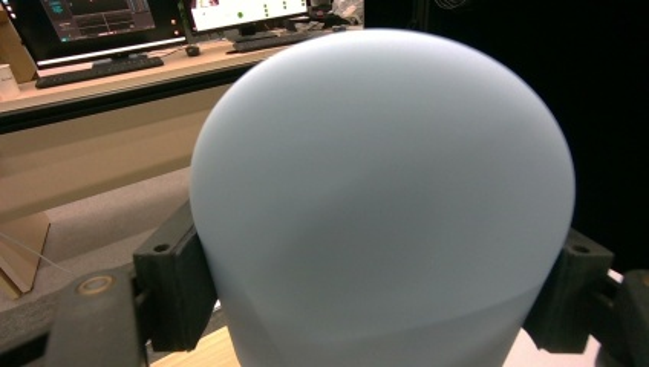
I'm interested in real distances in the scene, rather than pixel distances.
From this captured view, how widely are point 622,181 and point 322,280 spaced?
0.973m

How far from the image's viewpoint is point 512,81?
6.1 cm

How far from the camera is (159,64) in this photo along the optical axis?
4.397 ft

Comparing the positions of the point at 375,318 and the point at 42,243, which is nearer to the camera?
the point at 375,318

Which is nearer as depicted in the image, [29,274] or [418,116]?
[418,116]

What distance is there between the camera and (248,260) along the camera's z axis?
66mm

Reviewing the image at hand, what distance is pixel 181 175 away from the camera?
2177 millimetres

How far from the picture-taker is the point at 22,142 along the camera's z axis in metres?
1.169

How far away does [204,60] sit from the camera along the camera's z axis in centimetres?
137.6

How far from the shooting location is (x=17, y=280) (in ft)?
4.408

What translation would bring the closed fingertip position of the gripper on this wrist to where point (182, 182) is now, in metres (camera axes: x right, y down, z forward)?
(-0.899, -0.008, 1.985)

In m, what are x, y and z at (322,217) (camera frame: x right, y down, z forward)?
(0.000, 0.006, 0.060)

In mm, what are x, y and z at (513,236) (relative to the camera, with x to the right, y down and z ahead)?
(36, 10, 62)

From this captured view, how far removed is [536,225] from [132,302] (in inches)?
3.01

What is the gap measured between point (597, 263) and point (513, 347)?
0.355 metres

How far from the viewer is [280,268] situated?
0.210ft

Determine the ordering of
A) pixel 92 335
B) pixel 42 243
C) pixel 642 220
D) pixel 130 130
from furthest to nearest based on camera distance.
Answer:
1. pixel 42 243
2. pixel 130 130
3. pixel 642 220
4. pixel 92 335

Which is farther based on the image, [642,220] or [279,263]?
[642,220]

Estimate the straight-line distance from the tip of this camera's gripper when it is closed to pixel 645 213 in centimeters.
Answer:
95.2

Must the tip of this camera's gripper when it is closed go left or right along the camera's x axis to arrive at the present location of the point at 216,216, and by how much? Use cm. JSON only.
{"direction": "left", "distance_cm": 3.2}

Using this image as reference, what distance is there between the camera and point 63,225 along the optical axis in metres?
1.778

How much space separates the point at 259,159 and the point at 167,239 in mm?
30

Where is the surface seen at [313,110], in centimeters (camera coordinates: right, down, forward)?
(-0.2, -1.3, 5.9)

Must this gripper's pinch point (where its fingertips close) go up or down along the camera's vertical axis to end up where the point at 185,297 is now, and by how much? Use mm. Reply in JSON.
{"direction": "down", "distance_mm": 18}

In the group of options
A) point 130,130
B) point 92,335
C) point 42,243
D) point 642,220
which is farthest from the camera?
point 42,243

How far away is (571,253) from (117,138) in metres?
1.539

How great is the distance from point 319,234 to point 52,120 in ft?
3.197
